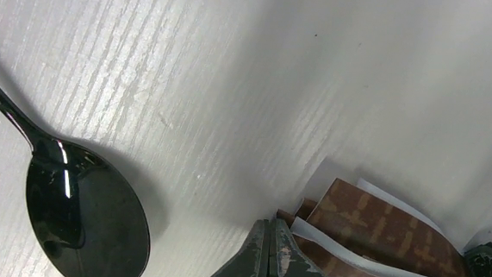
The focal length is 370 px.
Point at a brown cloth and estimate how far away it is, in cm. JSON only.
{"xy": [384, 235], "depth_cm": 14.3}
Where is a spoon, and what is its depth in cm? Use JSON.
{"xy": [83, 203], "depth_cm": 12.5}
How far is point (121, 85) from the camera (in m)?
0.120
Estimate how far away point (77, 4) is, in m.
0.108
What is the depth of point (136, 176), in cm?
13.4
